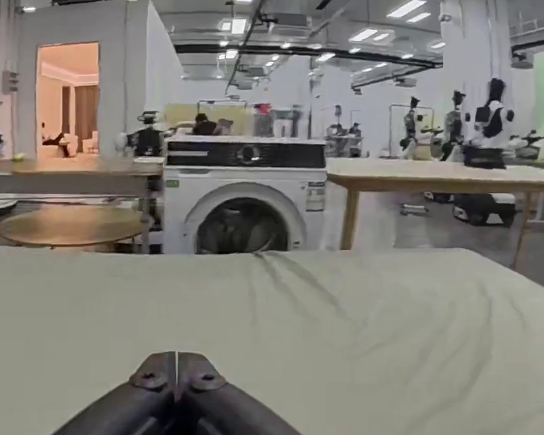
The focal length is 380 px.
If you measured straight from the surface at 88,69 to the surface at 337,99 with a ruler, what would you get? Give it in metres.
5.08 metres
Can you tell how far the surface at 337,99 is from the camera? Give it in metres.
7.90 metres
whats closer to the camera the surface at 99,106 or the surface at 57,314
the surface at 57,314
